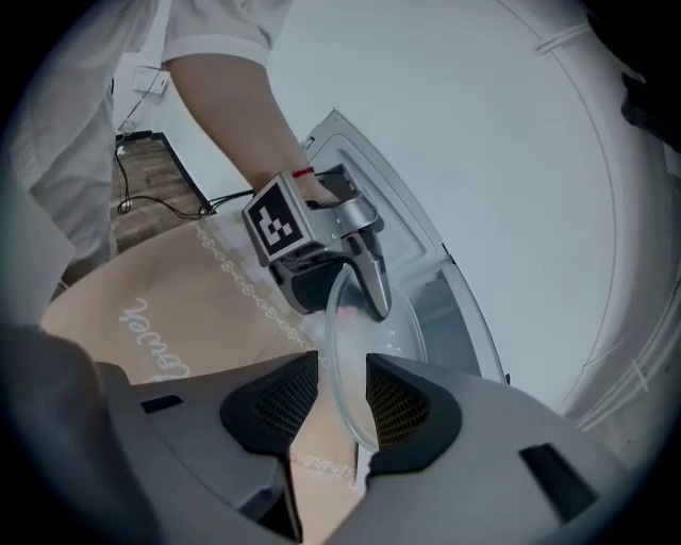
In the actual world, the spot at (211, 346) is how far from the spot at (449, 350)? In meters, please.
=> 0.562 m.
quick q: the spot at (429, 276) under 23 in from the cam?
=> Yep.
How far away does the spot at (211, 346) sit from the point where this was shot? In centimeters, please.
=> 14.7 cm.
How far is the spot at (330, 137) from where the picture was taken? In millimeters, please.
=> 202 mm.
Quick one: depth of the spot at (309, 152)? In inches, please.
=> 8.7 in.
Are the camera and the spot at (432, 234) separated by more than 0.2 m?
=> Yep.
